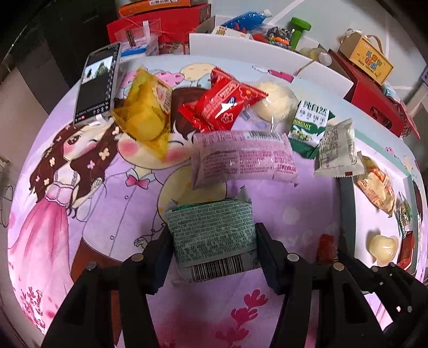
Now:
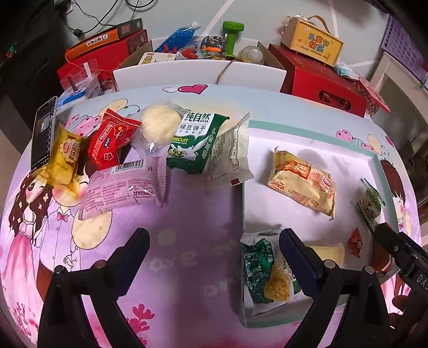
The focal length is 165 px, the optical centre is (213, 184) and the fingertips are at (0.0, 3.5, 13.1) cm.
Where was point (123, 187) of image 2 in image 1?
[269, 157]
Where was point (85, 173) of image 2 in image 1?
[176, 131]
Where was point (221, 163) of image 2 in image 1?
[339, 155]
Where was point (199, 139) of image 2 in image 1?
[321, 129]
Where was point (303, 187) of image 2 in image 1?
[378, 189]
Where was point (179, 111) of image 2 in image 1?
[294, 96]
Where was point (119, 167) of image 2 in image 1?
[254, 134]
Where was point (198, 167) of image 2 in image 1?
[313, 154]
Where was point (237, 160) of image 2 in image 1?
[355, 157]
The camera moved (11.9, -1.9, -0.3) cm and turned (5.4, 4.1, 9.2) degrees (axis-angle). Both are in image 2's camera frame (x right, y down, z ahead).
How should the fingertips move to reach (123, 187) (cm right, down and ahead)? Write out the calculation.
Same point in image 1: (269, 157)
Lens distortion: too large to triangulate
Depth ~ 14.0 cm
Right of the camera ~ -8.5 cm
Down from the camera ~ 0.3 cm
From the fingertips = (right, down, depth) - fingertips = (-8.5, 0.3, 14.0) - (0.0, 3.5, 13.1) = (-8.5, -3.2, 0.9) cm
Between the fingers? no
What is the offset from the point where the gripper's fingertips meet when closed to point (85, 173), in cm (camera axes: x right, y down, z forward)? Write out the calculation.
Same point in image 1: (176, 131)
Lens distortion: too large to triangulate
Depth ~ 17.9 cm
Right of the camera ~ -18.0 cm
Down from the camera ~ -1.5 cm
From the fingertips = (right, down, depth) - fingertips = (-18.0, -1.5, 17.9) - (0.0, 3.5, 13.1) = (-18.0, -5.0, 4.8) cm
Between the fingers? no
